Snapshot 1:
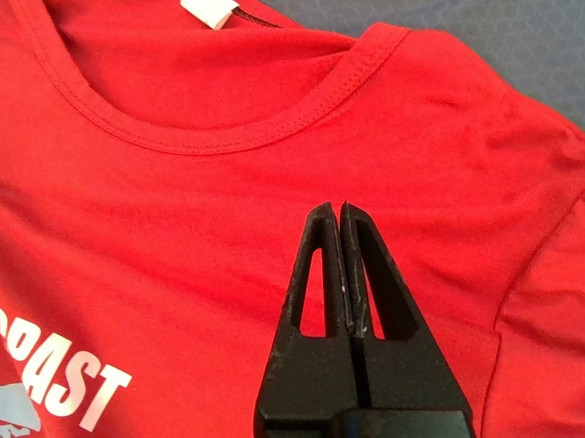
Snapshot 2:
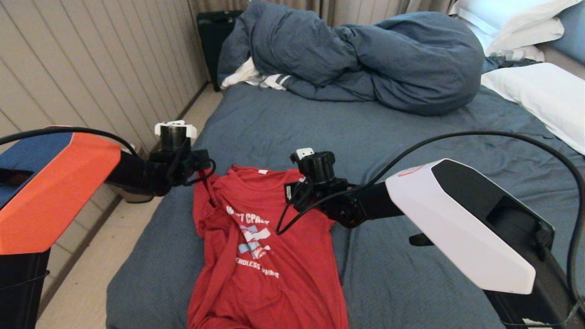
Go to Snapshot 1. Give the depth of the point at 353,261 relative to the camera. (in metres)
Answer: 0.101
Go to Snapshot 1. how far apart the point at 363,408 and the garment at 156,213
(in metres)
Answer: 0.152
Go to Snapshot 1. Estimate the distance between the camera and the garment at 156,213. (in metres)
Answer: 0.193
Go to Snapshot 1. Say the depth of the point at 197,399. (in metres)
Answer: 0.179
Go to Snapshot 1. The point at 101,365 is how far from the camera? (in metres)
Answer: 0.186
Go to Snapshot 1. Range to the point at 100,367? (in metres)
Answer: 0.186
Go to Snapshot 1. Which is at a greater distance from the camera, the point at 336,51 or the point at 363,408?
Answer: point at 336,51
